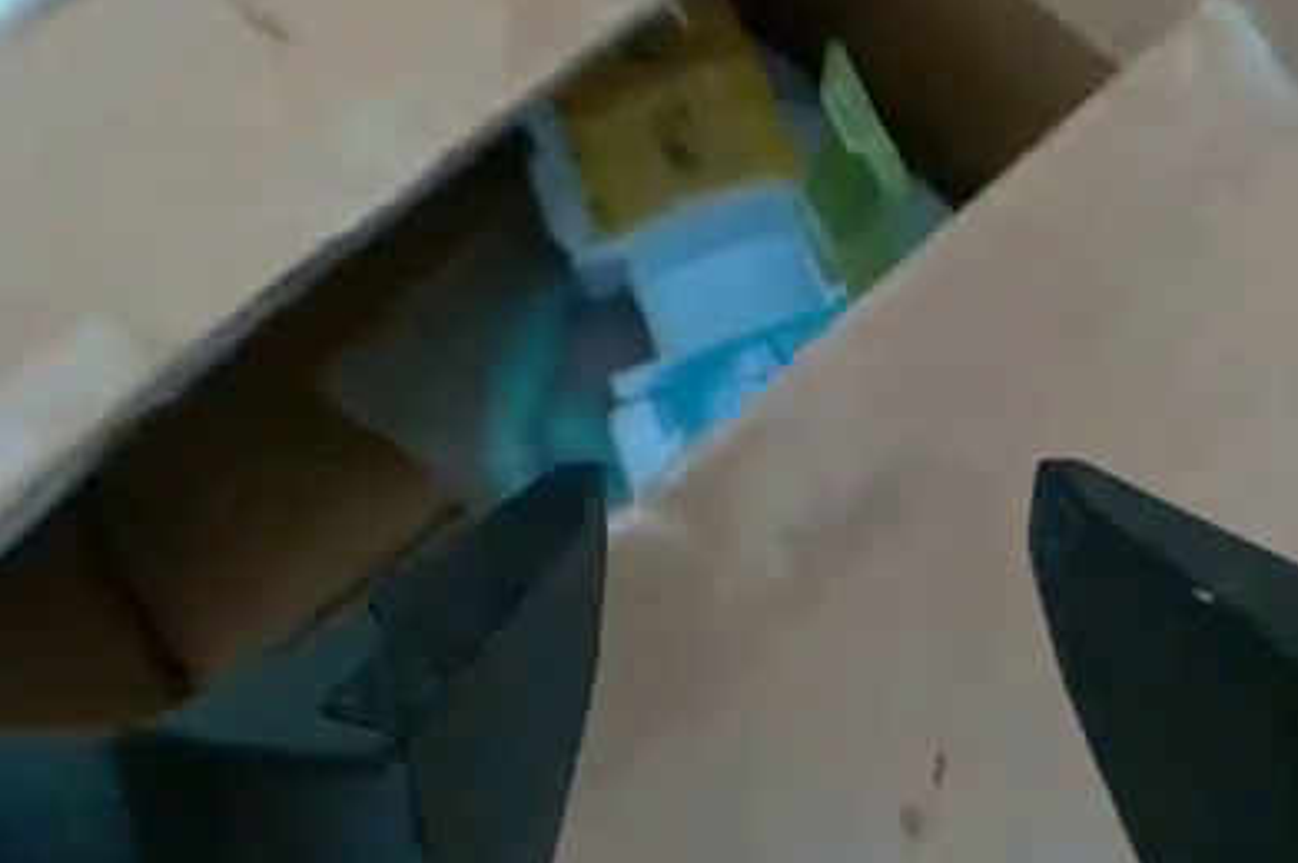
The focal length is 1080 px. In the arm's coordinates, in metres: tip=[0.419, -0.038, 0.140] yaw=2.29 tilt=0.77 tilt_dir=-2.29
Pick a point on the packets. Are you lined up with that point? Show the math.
Packets: pixel (692, 277)
Going straight down, the gripper lands at: (857, 659)
Gap right in the picture ≈ -0.029 m
Gap up in the picture ≈ 0.070 m
Picture right, in the arm's axes = (cos(yaw), sin(yaw)) = (cos(2.29), sin(2.29)) = (-0.659, 0.752)
Picture up, in the arm's axes = (-sin(yaw), cos(yaw)) = (-0.752, -0.659)
Move = gap right * picture right + gap up * picture up = -0.029 * (-0.659, 0.752) + 0.070 * (-0.752, -0.659) = (-0.034, -0.068) m
New position = tip + move = (0.419, -0.038) + (-0.034, -0.068) = (0.385, -0.106) m
Distance to move = sqrt((-0.034)^2 + (-0.068)^2) = 0.076 m
Lined up (within 0.02 m)? 0.076 >= 0.02, so no
